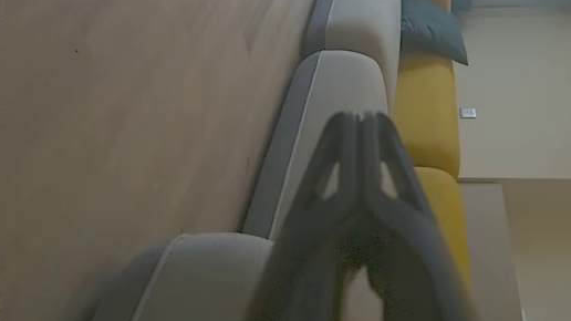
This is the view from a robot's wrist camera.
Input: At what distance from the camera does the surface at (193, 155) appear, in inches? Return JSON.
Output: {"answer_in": 47.7}
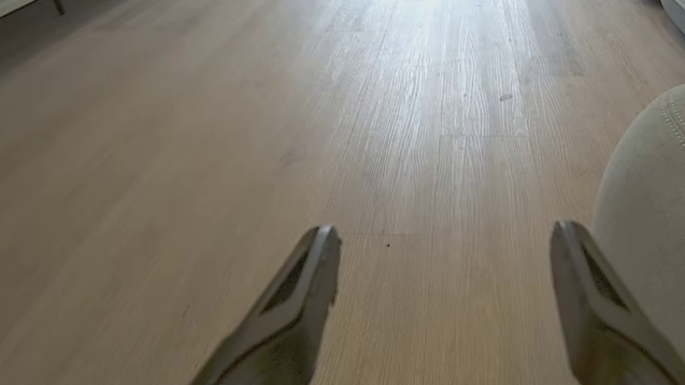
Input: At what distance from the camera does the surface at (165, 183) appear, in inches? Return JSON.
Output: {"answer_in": 40.9}
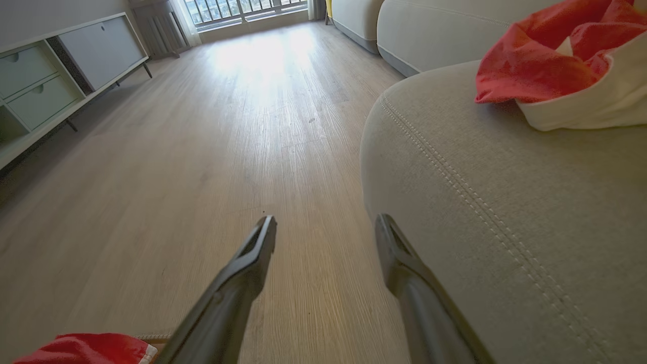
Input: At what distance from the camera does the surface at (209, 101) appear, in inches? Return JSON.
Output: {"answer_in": 58.4}
